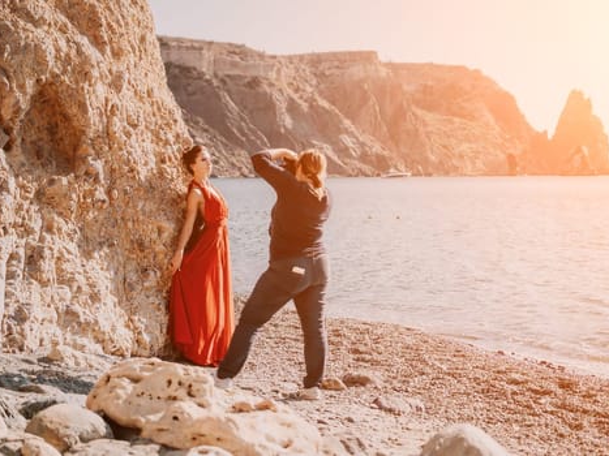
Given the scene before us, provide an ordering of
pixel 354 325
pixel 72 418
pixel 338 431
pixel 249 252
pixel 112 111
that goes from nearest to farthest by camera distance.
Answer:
pixel 72 418 → pixel 338 431 → pixel 112 111 → pixel 354 325 → pixel 249 252

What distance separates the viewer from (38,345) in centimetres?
520

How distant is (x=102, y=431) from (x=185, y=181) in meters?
3.62

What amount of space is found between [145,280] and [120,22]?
2.49 meters

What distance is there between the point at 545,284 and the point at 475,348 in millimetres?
9358

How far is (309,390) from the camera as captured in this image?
5.84 meters

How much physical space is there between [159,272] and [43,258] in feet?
4.07

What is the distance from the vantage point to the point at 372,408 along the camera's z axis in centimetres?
615

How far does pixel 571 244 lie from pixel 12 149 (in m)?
29.9

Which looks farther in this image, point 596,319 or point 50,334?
point 596,319

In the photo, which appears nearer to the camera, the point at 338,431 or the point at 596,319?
the point at 338,431

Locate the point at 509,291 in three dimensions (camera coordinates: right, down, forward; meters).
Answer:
(5.09, 1.57, 17.43)

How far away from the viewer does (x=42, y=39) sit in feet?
17.9

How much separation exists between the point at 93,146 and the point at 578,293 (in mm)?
14442

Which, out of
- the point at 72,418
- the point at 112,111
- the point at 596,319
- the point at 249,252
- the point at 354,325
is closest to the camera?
the point at 72,418

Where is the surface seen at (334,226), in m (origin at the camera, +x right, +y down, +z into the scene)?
(1.64, -0.11, 38.15)

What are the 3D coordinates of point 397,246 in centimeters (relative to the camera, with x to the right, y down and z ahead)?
(371, 76, 2796)

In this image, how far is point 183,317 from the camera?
6335 millimetres

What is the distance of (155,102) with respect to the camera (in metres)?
6.97

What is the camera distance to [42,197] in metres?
5.50

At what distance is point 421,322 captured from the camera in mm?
12963

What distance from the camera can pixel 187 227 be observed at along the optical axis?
6239 mm

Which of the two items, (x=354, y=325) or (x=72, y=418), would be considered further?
(x=354, y=325)
